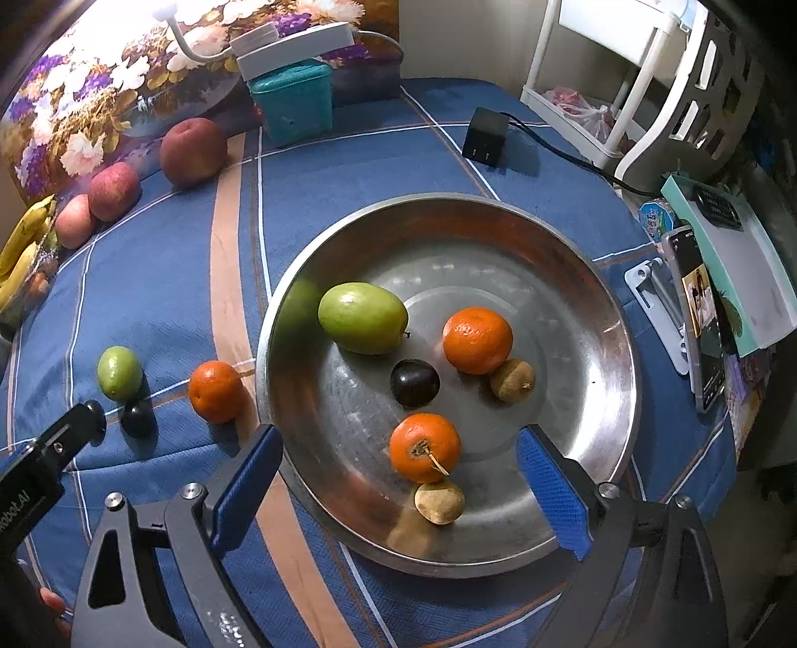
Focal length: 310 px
Which side of centre would the steel plate at x=605, y=298 appear on in a copy of this photo wrongly mirrored left-to-right once, right or left?
left
Suppose the picture is drawn on a screen starting at its bottom row. Which shows up first, the black charger or the green fruit at x=362, y=317?
the green fruit
To slip past the steel plate at x=605, y=298 without contact, should the gripper travel along the right or left part of the frame?
left
After rotating the image 180 degrees, is the brown kiwi on the left or right of the green fruit at x=362, y=317?
left
